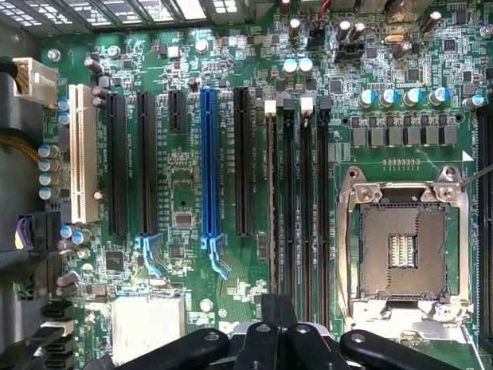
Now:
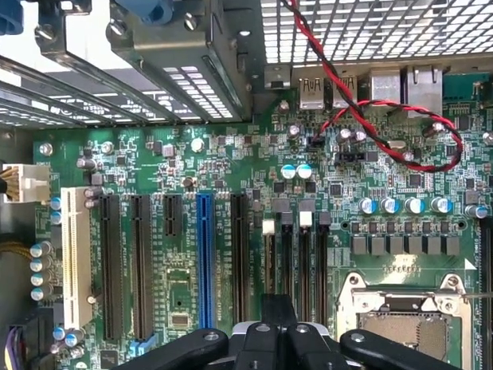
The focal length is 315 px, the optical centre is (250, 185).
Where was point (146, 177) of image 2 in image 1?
[152, 79]
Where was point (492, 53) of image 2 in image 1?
out of view
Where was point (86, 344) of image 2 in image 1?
[92, 245]
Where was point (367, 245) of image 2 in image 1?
[367, 138]
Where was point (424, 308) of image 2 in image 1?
[422, 199]
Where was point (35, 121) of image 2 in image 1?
[43, 18]
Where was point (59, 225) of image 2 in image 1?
[67, 125]
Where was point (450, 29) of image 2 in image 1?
out of view
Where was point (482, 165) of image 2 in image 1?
[479, 58]
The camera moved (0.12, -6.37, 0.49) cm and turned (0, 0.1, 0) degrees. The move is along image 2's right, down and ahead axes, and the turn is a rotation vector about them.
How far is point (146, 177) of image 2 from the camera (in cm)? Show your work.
Same point in image 1: (152, 79)
Lens distortion: small
Without the rotation = (152, 79) rotated by (0, -0.1, 0) degrees = (151, 79)
Disparity in y = 79 − 177 = -98 px
Pixels from centre = 79 − 185 = -106 px
Depth = (focal length × move down − pixels from centre × move ahead) ÷ disparity = (315 × (-6.37) − (-106) × 0.49) ÷ (-98) = (-2006.55 − (-51.94)) ÷ (-98) = -1954.61 ÷ (-98) = 19.9 cm
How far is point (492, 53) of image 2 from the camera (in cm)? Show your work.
Same point in image 1: out of view, so can't triangulate
Depth ≈ 14.4 cm
